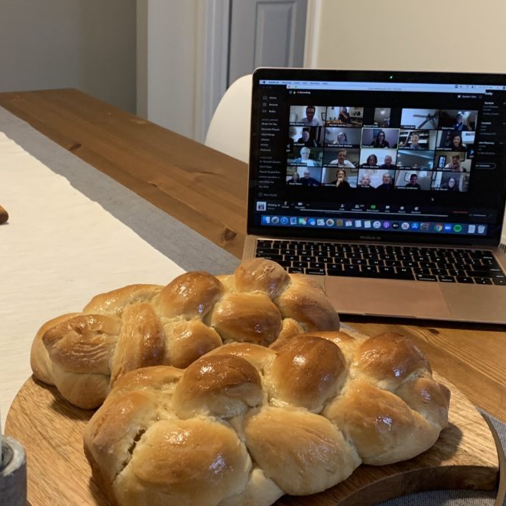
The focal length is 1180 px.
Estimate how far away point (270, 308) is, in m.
0.968
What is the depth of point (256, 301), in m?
0.971
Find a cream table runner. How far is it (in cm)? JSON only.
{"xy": [21, 280], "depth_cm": 122.9}
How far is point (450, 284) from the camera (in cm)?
118.8
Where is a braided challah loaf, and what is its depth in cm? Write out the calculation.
Pixel: (262, 419)
Edges: (88, 452), (444, 387)
Size in pixels = √((444 − 88)² + (452 − 387)²) = 362 px
Real size ≈ 26.2 cm
Distance from the camera = focal length × real size ÷ size in pixels = 1180 × 26.2 ÷ 362 = 85.4 cm
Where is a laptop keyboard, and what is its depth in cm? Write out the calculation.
Pixel: (384, 261)
Edges: (258, 253), (505, 275)
Size in pixels = √((505 − 258)² + (275 − 253)²) = 248 px
Real size ≈ 26.0 cm
Distance from the camera = focal length × real size ÷ size in pixels = 1180 × 26.0 ÷ 248 = 123.7 cm
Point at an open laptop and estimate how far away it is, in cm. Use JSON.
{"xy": [390, 190], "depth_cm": 126.0}
